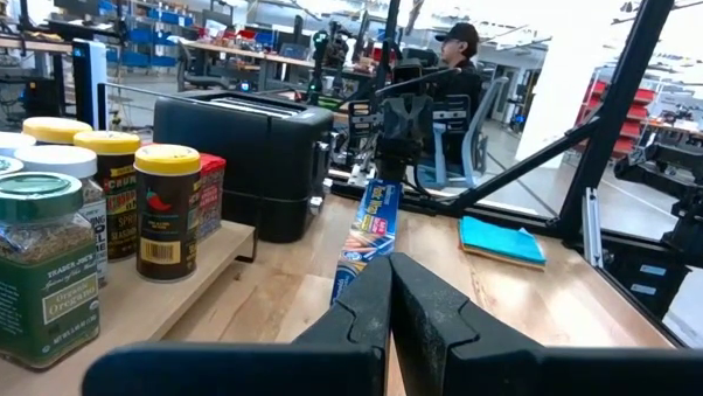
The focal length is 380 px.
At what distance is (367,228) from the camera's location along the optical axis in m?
0.471

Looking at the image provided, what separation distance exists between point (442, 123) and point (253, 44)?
173.29 inches

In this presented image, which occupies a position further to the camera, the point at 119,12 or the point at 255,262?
the point at 119,12

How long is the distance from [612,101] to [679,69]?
184.90 inches

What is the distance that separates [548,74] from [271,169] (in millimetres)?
4542

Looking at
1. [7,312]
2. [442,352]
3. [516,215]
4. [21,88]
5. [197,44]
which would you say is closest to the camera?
[442,352]

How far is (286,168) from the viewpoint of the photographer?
19.62 inches

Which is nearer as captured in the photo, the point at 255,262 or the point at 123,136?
the point at 123,136

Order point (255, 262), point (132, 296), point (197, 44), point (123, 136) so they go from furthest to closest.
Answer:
1. point (197, 44)
2. point (255, 262)
3. point (123, 136)
4. point (132, 296)

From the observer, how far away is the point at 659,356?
3.4 cm

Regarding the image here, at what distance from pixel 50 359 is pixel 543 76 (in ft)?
15.870

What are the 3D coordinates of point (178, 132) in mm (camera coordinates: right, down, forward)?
(-223, -84, 486)

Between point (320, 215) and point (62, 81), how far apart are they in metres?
3.759

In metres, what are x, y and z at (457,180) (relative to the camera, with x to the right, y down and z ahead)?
(0.796, -0.131, 2.855)

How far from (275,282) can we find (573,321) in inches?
14.45

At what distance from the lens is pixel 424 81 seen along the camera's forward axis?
0.597m

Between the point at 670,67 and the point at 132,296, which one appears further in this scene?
the point at 670,67

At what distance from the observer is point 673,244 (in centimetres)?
70.5

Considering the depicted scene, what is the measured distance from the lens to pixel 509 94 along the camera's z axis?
4.565 m

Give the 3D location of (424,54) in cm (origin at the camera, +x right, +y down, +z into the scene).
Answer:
(12.1, -23.9, 63.2)

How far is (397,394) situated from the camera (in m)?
0.306

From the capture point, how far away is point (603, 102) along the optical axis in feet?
2.252

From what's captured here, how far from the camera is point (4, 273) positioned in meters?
0.205
